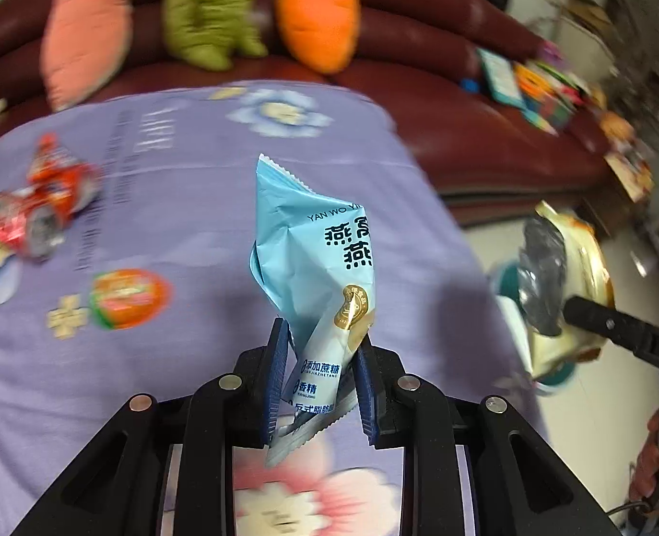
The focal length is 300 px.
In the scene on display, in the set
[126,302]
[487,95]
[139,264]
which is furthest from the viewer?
[487,95]

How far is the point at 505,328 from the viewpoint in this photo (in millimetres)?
262

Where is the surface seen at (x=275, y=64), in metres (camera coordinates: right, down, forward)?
(-0.137, -0.532, 0.633)

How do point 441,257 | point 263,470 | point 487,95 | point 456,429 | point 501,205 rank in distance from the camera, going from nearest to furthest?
point 456,429 → point 263,470 → point 441,257 → point 501,205 → point 487,95

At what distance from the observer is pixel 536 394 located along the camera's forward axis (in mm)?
228

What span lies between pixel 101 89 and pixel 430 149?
810mm

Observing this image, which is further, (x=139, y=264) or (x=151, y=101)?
(x=151, y=101)

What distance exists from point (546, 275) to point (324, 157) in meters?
0.271

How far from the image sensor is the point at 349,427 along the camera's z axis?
0.612ft

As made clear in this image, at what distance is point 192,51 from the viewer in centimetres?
49.8

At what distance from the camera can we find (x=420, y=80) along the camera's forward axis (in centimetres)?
81.7

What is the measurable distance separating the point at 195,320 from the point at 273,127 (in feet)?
0.880

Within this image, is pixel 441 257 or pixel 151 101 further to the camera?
pixel 151 101

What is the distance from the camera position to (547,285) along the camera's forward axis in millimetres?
156

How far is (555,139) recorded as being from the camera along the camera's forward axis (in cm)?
90.8

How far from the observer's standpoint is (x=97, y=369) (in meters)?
0.160

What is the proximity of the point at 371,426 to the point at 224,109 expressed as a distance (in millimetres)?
420

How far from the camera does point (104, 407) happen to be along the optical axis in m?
0.148

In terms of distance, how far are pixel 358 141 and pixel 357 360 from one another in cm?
34.2

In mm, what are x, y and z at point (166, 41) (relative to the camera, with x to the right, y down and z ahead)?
(-439, -612, 533)

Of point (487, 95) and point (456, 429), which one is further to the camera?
point (487, 95)

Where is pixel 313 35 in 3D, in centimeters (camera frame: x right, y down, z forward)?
(-3.6, -62.2, 61.2)

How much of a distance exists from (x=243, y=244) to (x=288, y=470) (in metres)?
0.184
